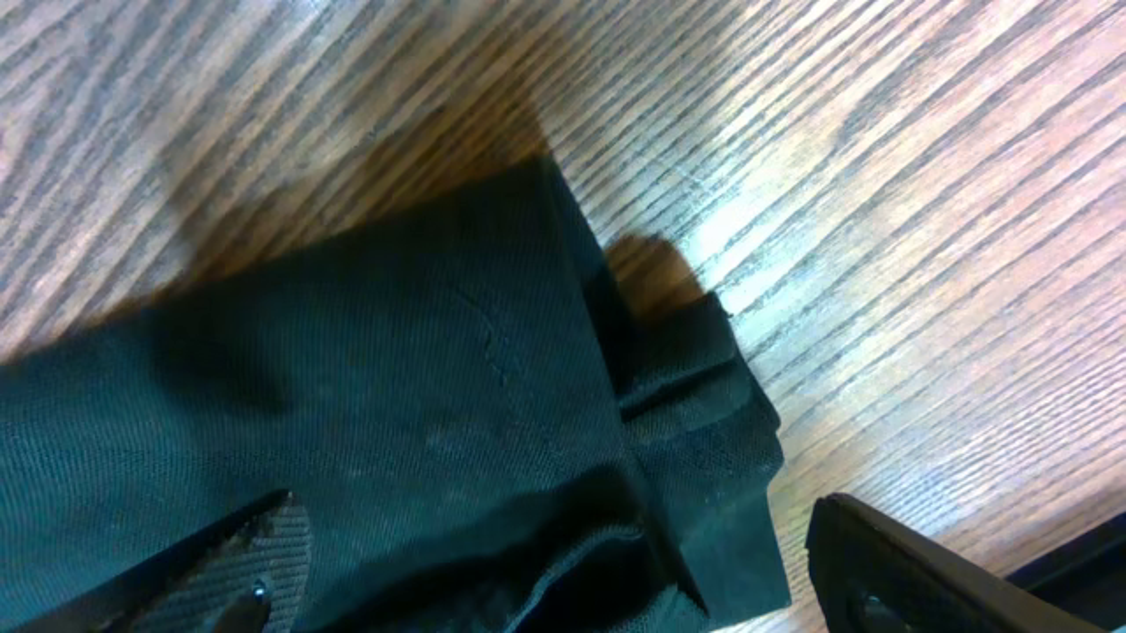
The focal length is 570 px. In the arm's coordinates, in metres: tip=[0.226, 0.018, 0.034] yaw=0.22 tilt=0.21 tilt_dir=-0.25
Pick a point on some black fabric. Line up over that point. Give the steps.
Black fabric: at (416, 377)
Going straight down, the gripper lands at: (535, 431)
Gap right in the picture ≈ -0.021 m
Gap up in the picture ≈ 0.014 m
Picture right, in the arm's axes = (cos(yaw), sin(yaw)) = (cos(0.22), sin(0.22)) = (0.976, 0.218)
Picture up, in the arm's axes = (-sin(yaw), cos(yaw)) = (-0.218, 0.976)
Move = gap right × picture right + gap up × picture up = -0.021 × (0.976, 0.218) + 0.014 × (-0.218, 0.976) = (-0.024, 0.009) m
Goal = tip + move = (0.226, 0.018) + (-0.024, 0.009) = (0.202, 0.027) m
Distance to move = √((-0.024)² + 0.009²) = 0.026 m
Lined up to begin with (within 0.02 m)? 0.026 ≥ 0.02, so no
